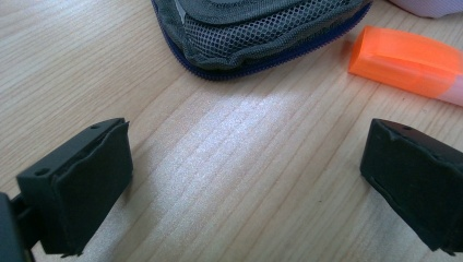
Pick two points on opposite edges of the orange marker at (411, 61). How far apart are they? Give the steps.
Actual size ≈ 2.5 cm
Edge pixels: (403, 90), (420, 34)
Size in the image = √((420 − 403)² + (90 − 34)²) = 59 px
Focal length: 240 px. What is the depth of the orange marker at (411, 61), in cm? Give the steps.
Depth = focal length × actual size ÷ size in the image = 240 × 2.5 ÷ 59 = 10.2 cm
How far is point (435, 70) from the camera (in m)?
0.100
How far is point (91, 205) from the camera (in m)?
0.064
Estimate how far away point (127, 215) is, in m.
0.090
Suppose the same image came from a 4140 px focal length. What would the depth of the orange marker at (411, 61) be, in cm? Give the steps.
Depth = focal length × actual size ÷ size in the image = 4140 × 2.5 ÷ 59 = 175.4 cm
